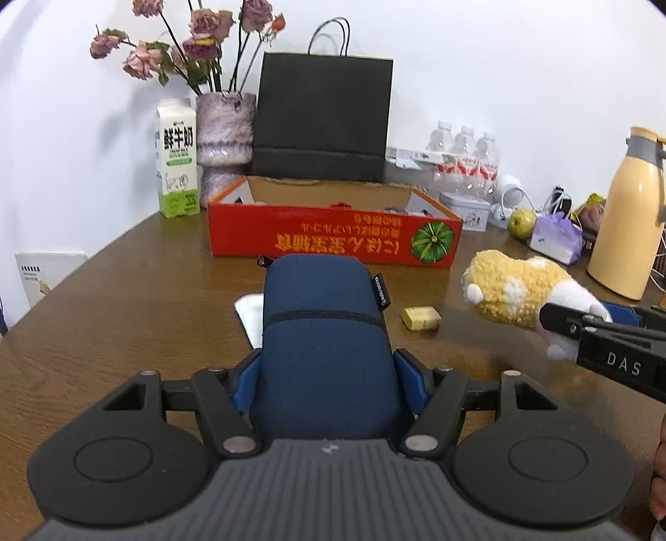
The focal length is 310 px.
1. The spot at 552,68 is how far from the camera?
about 54.7 centimetres
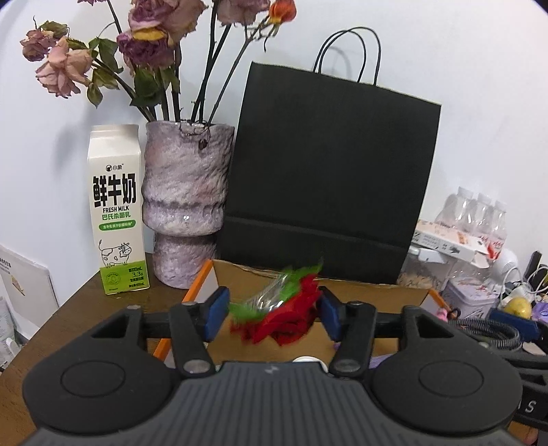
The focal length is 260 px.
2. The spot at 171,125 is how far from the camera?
about 26.7 centimetres
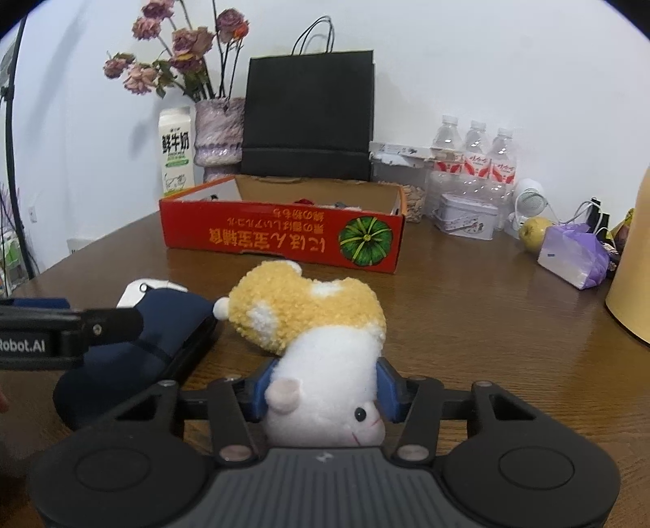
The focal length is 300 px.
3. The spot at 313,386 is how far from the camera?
about 10.9 centimetres
